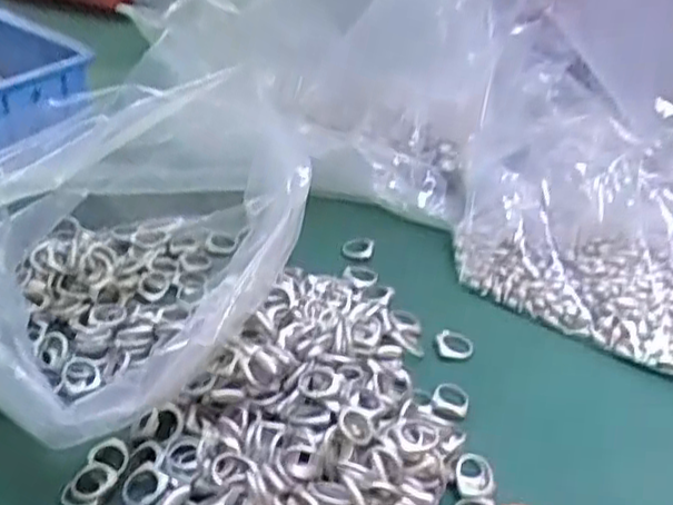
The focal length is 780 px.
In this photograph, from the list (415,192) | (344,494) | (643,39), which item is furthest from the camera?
(415,192)

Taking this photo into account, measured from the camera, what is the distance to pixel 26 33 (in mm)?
691

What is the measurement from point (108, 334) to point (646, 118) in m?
0.387

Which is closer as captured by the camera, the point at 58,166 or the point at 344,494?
the point at 344,494

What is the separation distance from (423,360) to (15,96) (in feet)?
1.261

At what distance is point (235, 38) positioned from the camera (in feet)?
2.561

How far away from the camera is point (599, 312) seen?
1.623ft

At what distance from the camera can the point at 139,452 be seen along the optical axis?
0.412 m

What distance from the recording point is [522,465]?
47.1 cm

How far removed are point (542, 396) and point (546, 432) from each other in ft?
0.070

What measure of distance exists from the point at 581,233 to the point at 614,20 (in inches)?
5.83

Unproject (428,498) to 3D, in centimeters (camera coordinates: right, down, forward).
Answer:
(4.5, 11.9, 37.8)

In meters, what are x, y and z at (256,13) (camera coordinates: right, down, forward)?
(-0.074, -0.221, 0.722)

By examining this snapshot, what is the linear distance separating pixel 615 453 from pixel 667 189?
0.173 meters

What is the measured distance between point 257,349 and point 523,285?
19.1 cm

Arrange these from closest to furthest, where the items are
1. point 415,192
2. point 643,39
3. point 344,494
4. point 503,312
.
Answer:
point 344,494, point 643,39, point 503,312, point 415,192

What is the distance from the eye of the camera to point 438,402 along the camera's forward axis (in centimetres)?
44.7

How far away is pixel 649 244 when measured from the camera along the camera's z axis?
0.524 metres

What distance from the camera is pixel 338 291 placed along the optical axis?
507mm

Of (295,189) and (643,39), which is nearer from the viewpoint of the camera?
(295,189)

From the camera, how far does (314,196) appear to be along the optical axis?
0.618 metres

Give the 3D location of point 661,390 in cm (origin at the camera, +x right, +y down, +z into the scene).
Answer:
(19.2, 8.2, 46.5)
